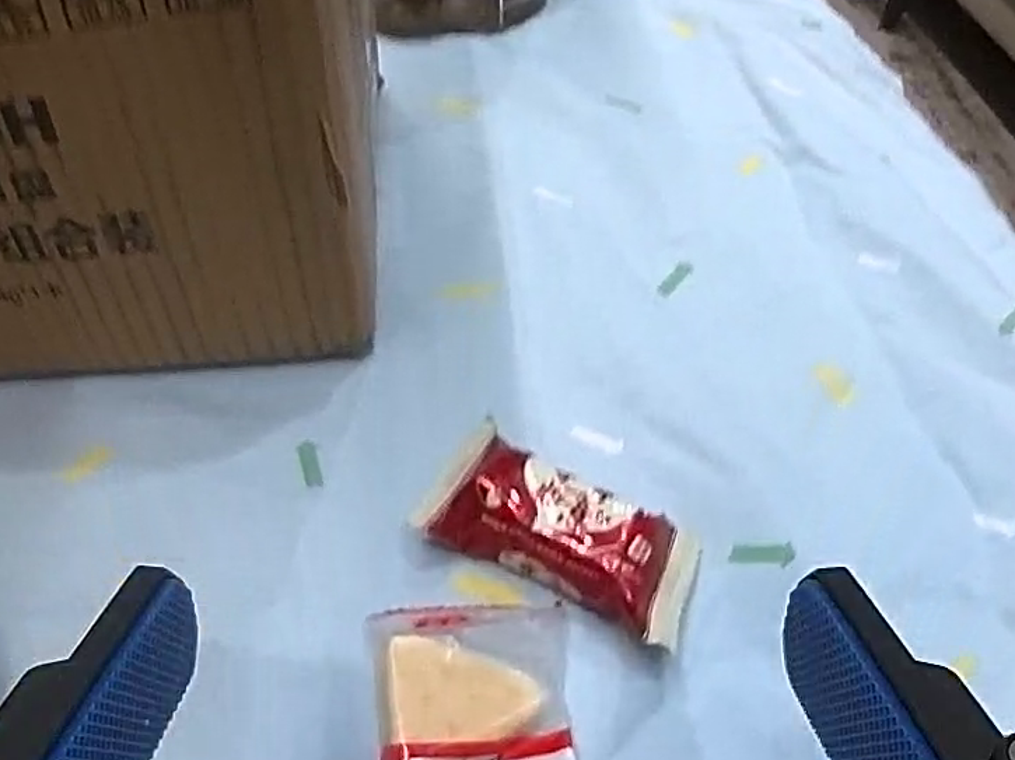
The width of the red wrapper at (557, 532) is 2.3cm.
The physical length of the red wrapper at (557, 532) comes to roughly 5.8cm.
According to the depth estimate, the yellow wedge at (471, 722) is 15.8cm from the camera.
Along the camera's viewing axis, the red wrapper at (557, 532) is 17.8cm out.
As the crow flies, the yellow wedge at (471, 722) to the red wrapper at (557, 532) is 4.4cm.
